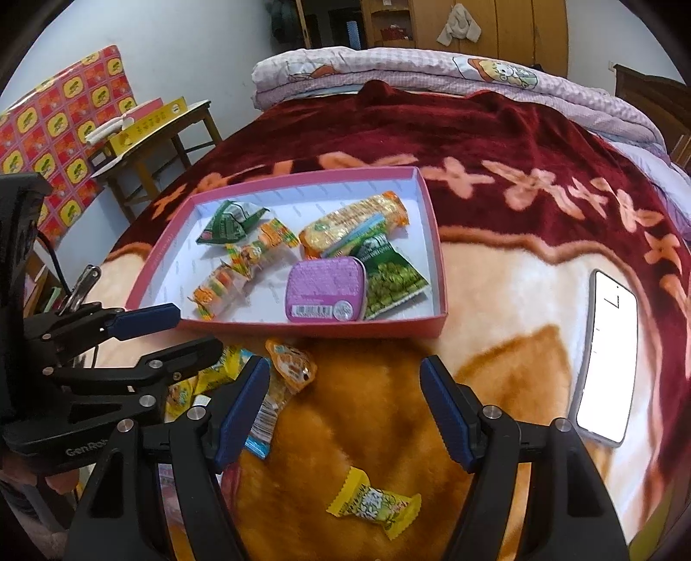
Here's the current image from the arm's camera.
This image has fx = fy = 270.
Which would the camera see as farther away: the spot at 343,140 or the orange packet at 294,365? spot at 343,140
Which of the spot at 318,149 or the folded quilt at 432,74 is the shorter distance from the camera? spot at 318,149
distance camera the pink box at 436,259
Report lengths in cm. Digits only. 18.5
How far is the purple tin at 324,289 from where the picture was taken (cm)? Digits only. 17.3
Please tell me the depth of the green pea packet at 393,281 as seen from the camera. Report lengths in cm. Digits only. 18.0
